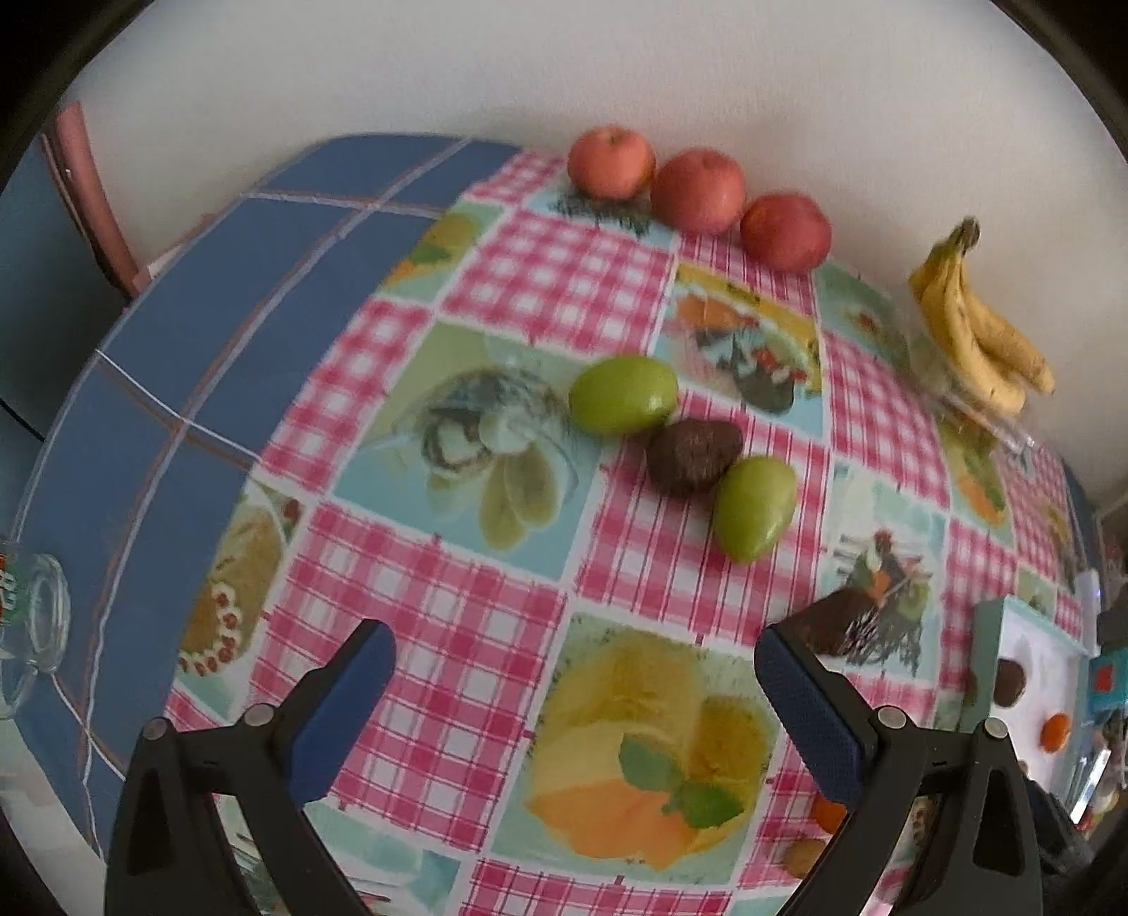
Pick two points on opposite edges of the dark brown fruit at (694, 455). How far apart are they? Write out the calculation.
True span ≈ 3.3 cm
Edges: (694, 418), (694, 492)
Apparent span = 492 - 418 = 74 px
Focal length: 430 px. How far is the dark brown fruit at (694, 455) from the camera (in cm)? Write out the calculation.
Depth = focal length * true span / apparent span = 430 * 3.3 / 74 = 19.2 cm
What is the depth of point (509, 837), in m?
0.137
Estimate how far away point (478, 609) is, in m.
0.173
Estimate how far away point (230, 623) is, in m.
0.151
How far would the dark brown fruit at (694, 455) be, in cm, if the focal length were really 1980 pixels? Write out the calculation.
Depth = focal length * true span / apparent span = 1980 * 3.3 / 74 = 88.3 cm
